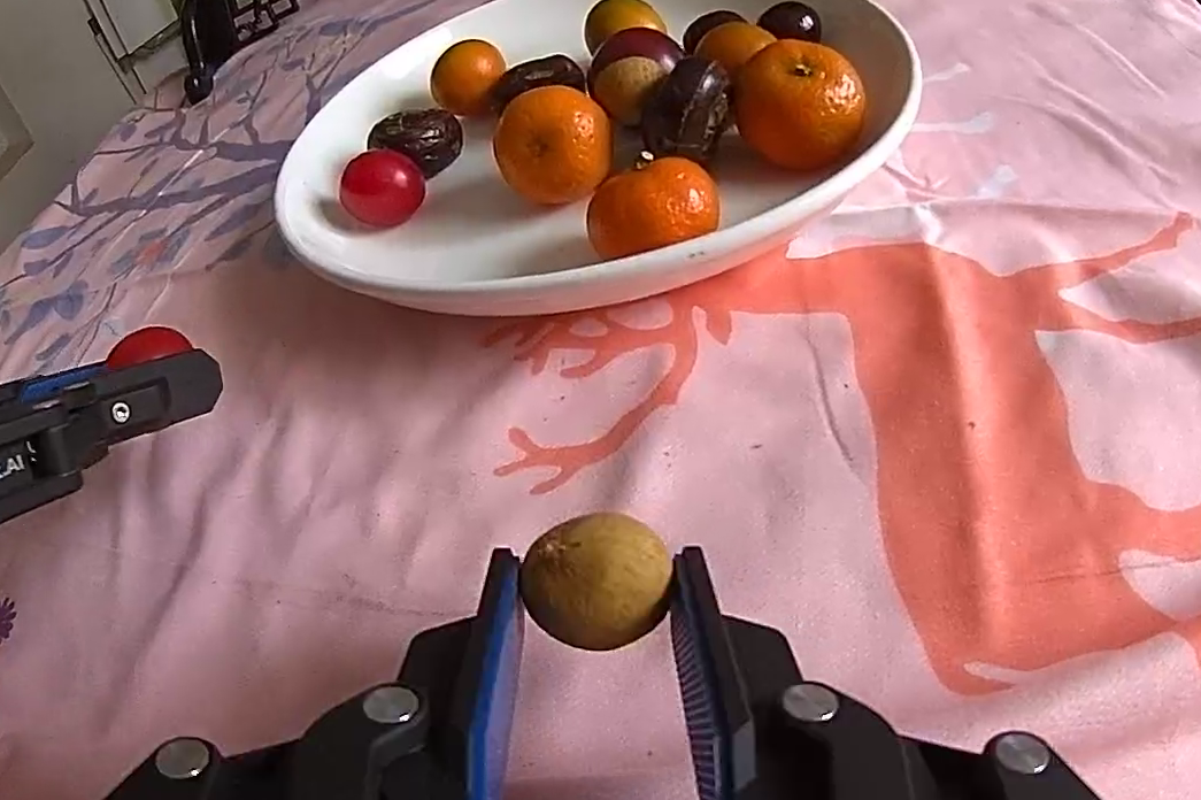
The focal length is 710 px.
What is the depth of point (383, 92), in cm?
31.3
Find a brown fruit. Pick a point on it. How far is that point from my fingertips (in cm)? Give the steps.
Where the fingertips would meet: pixel (607, 586), depth ≈ 12.9 cm
Brown fruit: pixel (597, 578), depth ≈ 10.7 cm
Ahead = object depth − fingertip depth = 10.7 − 12.9 = -2.2 cm
Right of the fingertips ≈ -0.2 cm
Down from the fingertips ≈ -0.8 cm
Straight-line distance = √(ahead² + right² + down²) = √((-2.2)² + (-0.2)² + (-0.8)²) = 2.3 cm
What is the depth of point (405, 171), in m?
0.247
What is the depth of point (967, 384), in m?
0.165
